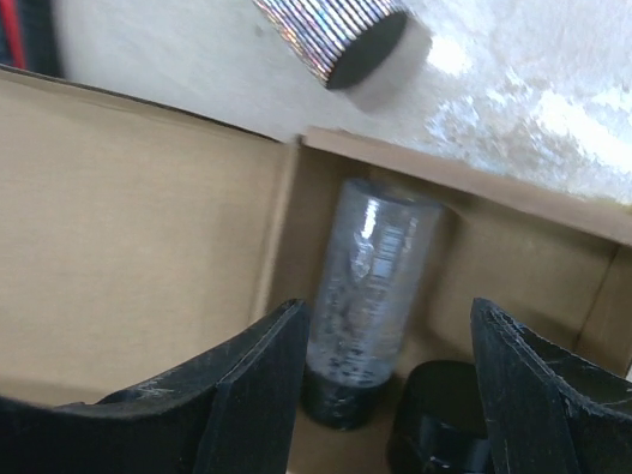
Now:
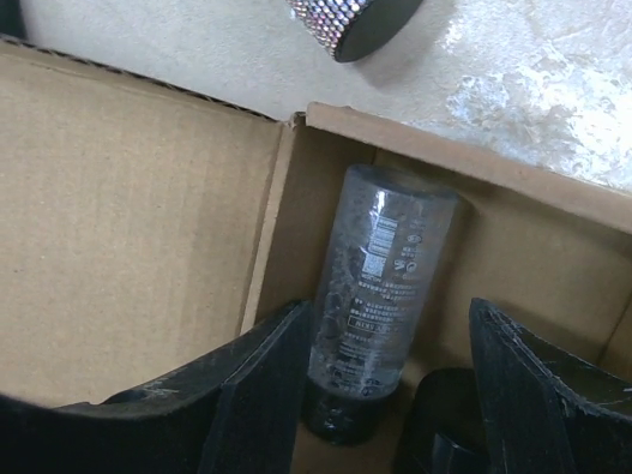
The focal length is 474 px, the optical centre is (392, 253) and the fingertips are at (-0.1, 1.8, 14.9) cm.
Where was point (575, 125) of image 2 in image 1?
[536, 140]
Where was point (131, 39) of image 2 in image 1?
[152, 73]
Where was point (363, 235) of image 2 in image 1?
[359, 240]
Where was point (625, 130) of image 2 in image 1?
[579, 143]
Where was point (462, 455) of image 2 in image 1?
[448, 433]
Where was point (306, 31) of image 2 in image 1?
[302, 66]
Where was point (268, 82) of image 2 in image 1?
[270, 108]
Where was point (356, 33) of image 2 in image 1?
[344, 68]
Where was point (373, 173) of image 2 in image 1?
[363, 185]
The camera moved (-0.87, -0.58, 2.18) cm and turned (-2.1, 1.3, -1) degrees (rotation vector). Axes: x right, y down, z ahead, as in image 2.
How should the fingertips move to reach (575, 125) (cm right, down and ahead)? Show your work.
In image 1: (536, 140)
Lens distortion: small
Corrected for the turn = (536, 140) rotated by (2.1, -1.3, 1) degrees = (528, 125)
Shift in x = 528 - 575 = -47 px
Pixels from centre = 528 - 392 = 136 px
Depth = (focal length * move right - pixels from centre * move ahead) / shift = (474 * (-0.87) - 136 * 2.18) / (-47) = (-412.38 - 296.48) / (-47) = -708.86 / (-47) = 15.1 cm
Right of the camera = (x - centre x) * depth / focal length = (575 - 392) * 15.1 / 474 = 5.8 cm
Down from the camera = (y - centre y) * depth / focal length = (125 - 253) * 15.1 / 474 = -4.1 cm
Offset = (right, down, depth) - fingertips = (5.8, -4.1, 15.1) - (-0.1, 1.8, 14.9) = (5.9, -5.9, 0.2) cm
Between the fingers? no
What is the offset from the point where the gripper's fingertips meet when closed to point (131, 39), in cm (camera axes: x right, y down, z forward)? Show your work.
In image 1: (152, 73)
Lens distortion: small
Corrected for the turn = (152, 73) rotated by (2.1, -1.3, 1) degrees = (138, 46)
Shift in x = 138 - 131 = 7 px, too small to triangulate
Depth ~ 18.4 cm
Right of the camera ~ -10.3 cm
Down from the camera ~ -8.5 cm
Offset = (right, down, depth) - fingertips = (-10.3, -8.5, 18.4) - (-0.1, 1.8, 14.9) = (-10.2, -10.3, 3.5) cm
Between the fingers? no
